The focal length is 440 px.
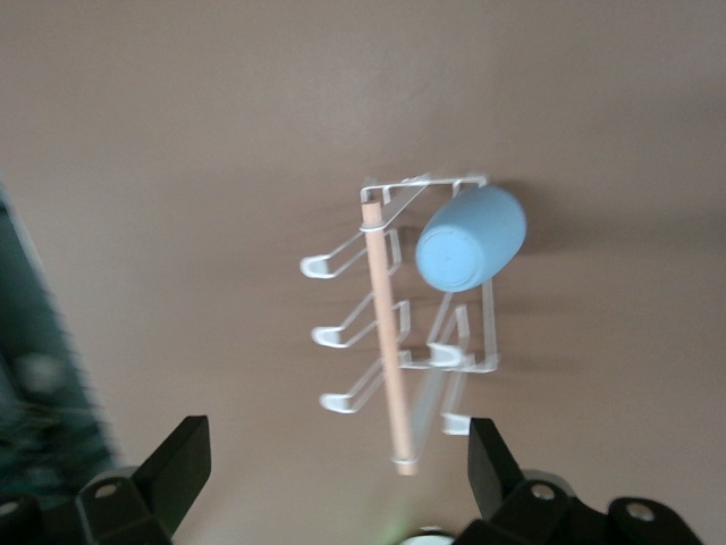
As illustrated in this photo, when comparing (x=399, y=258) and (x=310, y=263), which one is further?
(x=399, y=258)

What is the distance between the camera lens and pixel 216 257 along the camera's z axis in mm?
608

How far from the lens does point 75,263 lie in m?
0.707

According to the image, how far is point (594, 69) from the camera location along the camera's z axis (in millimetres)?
387

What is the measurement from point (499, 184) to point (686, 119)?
164 millimetres

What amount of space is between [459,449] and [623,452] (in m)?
0.195

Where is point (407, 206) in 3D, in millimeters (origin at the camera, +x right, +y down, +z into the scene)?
(46, -79, 491)

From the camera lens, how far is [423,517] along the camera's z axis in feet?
2.166

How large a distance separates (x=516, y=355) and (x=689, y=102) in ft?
0.972

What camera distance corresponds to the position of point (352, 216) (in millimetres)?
517

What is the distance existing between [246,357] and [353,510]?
0.305m

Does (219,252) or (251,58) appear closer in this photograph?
(251,58)

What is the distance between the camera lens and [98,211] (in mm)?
650

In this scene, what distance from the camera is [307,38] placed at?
0.459 m

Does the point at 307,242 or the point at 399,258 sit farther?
the point at 307,242

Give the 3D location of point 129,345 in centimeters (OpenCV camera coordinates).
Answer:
(-40.0, 11.5, 73.8)

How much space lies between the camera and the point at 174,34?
508mm
